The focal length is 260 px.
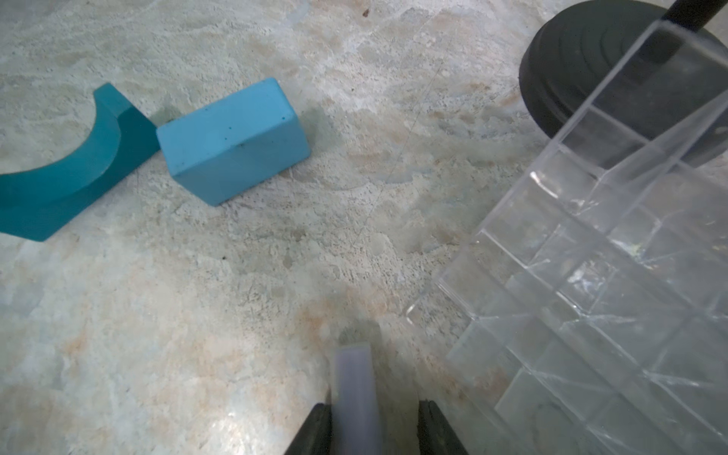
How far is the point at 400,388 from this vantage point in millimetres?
99

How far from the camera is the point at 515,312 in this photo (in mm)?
102

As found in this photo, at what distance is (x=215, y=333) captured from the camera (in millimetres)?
104

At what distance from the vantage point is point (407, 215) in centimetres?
11.8

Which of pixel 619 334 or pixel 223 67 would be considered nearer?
pixel 619 334

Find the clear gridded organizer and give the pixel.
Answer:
[610, 276]

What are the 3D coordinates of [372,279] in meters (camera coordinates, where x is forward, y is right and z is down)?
(0.109, 0.001, 0.022)

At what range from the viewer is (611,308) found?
10.1cm

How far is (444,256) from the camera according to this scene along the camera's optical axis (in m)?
0.112

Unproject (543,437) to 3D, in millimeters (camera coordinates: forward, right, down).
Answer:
(93, 63, 72)

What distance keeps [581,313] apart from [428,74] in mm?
129

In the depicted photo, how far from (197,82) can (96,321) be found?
12.3 cm

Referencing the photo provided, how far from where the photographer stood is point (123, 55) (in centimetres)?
15.3

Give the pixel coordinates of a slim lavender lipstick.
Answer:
(355, 381)

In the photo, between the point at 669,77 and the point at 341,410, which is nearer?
the point at 341,410

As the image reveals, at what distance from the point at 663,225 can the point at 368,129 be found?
0.135 metres

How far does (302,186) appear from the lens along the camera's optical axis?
0.124 m

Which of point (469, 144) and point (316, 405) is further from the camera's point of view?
point (469, 144)

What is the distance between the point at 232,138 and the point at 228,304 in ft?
0.206
